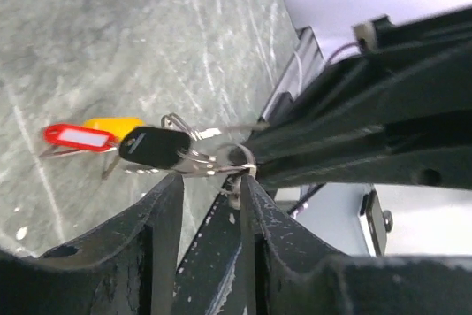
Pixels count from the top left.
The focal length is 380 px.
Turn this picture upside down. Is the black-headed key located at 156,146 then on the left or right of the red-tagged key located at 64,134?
left
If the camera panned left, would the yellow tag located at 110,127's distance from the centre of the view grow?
no
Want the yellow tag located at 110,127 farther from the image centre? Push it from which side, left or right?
right
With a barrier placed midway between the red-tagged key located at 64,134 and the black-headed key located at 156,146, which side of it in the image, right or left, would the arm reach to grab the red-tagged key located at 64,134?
left
